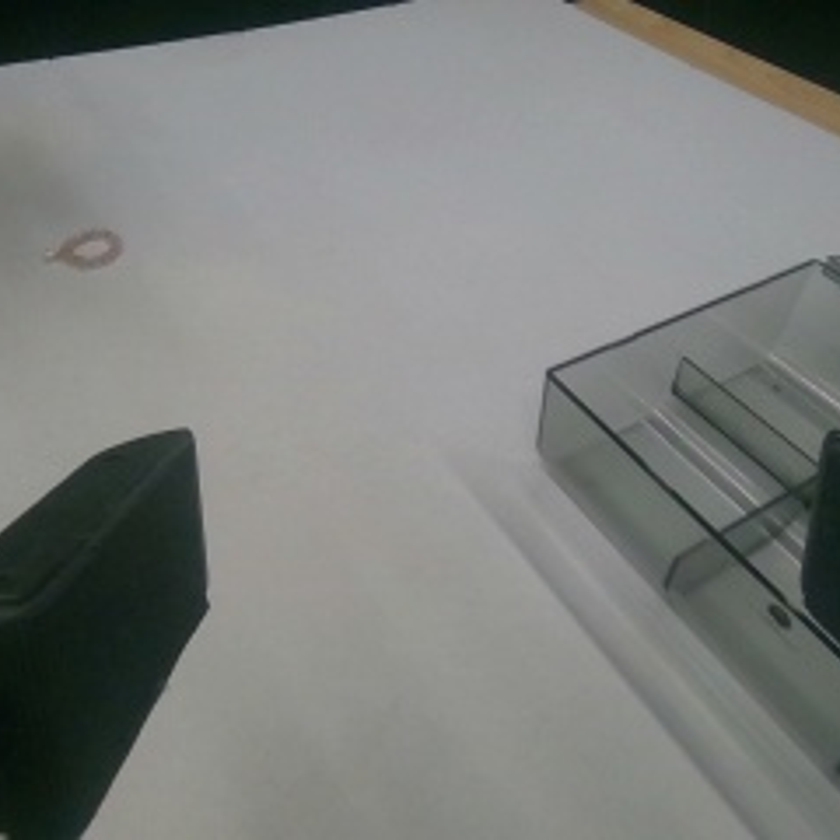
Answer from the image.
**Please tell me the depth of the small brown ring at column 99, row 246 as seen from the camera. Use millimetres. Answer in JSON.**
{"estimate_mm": 347}

